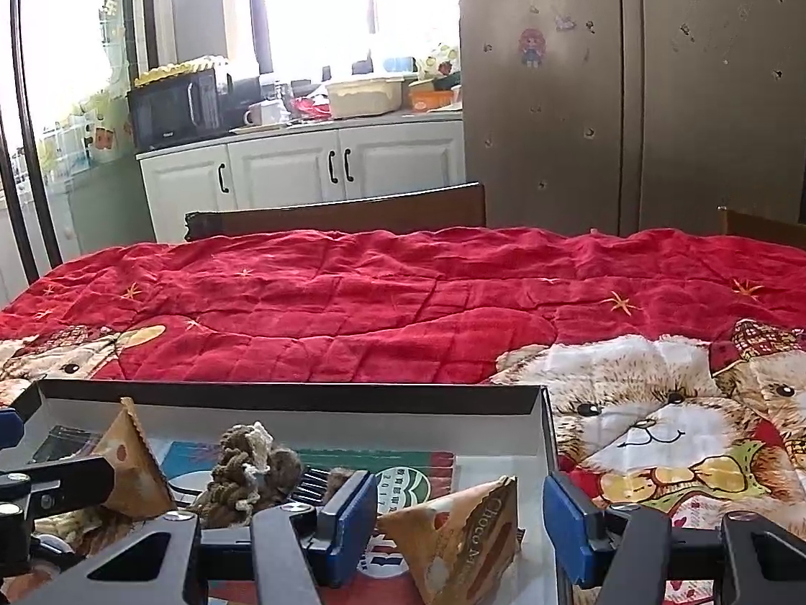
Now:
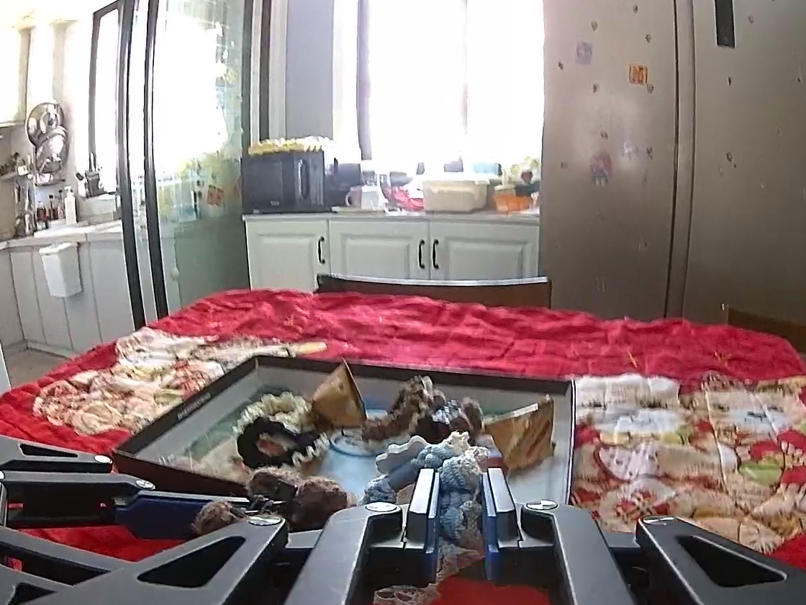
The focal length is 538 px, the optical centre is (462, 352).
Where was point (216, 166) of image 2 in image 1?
[101, 106]
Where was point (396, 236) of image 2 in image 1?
[303, 151]
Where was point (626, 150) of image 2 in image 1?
[561, 26]
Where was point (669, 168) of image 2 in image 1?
[614, 44]
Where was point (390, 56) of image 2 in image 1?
out of view
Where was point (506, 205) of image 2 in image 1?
[423, 102]
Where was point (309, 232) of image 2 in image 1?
[208, 160]
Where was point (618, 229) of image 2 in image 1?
[558, 117]
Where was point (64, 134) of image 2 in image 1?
out of view
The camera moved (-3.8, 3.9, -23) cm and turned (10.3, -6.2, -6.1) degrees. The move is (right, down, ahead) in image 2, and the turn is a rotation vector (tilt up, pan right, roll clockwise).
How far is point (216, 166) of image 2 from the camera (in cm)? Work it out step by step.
Same point in image 1: (101, 106)
Lens distortion: too large to triangulate
Depth ≈ 221.1 cm
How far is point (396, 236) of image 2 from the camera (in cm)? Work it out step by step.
Same point in image 1: (303, 151)
Lens distortion: too large to triangulate
Depth ≈ 206.6 cm
